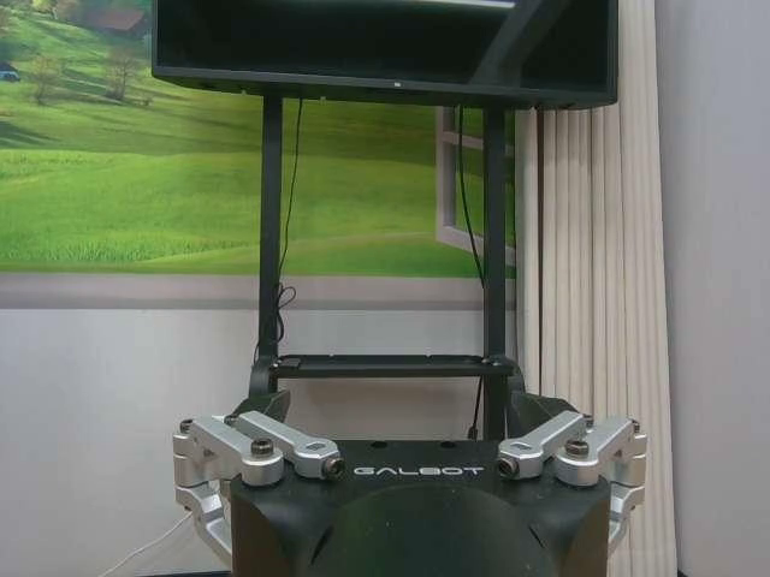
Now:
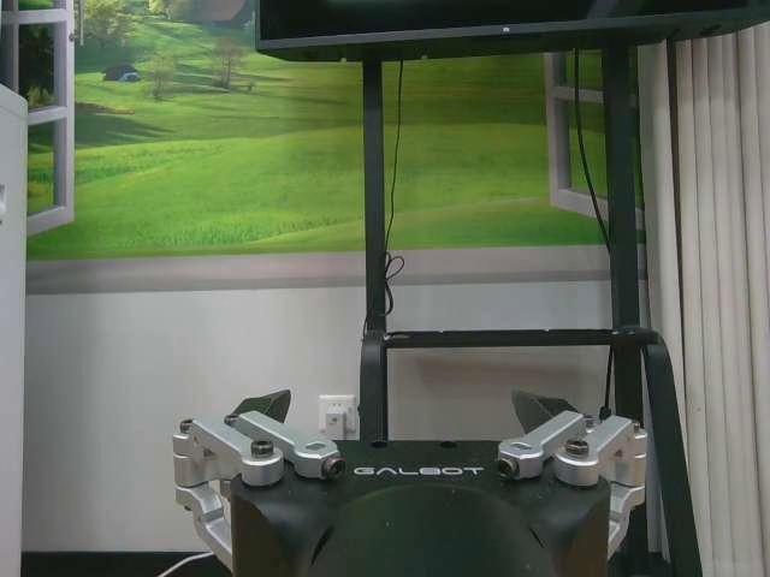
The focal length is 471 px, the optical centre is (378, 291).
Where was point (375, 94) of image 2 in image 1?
[274, 126]
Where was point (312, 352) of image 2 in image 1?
[203, 374]
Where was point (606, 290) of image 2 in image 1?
[479, 319]
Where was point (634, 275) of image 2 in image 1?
[502, 307]
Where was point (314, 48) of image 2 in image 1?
[212, 80]
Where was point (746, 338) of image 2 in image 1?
[588, 366]
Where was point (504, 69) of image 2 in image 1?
[399, 111]
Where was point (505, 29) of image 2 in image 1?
[397, 84]
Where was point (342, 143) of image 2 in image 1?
[240, 168]
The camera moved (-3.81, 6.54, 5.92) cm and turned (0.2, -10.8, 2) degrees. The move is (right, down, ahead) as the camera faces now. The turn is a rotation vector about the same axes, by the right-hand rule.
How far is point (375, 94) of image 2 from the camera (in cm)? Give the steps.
Same point in image 1: (274, 126)
Lens distortion: small
Without the rotation = (274, 126) rotated by (-0.2, 10.8, -2) degrees = (359, 134)
Parallax in y = 134 − 94 = 40 px
Pixels from centre = 134 − 291 = -157 px
Depth = (focal length × move down − pixels from centre × move ahead) ÷ parallax = (471 × 6.54 − (-157) × 5.92) ÷ 40 = (3080.34 − (-929.44)) ÷ 40 = 4009.78 ÷ 40 = 100.2 cm
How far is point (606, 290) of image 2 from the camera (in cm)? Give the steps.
Same point in image 1: (479, 319)
Lens distortion: small
Without the rotation = (479, 319) rotated by (-0.2, 10.8, -2) degrees = (578, 317)
Parallax in x = 578 − 606 = -28 px
Pixels from centre = 578 − 378 = 200 px
Depth = (focal length × move right − pixels from centre × move ahead) ÷ parallax = (471 × (-3.81) − 200 × 5.92) ÷ (-28) = (-1794.51 − 1184) ÷ (-28) = -2978.51 ÷ (-28) = 106.4 cm
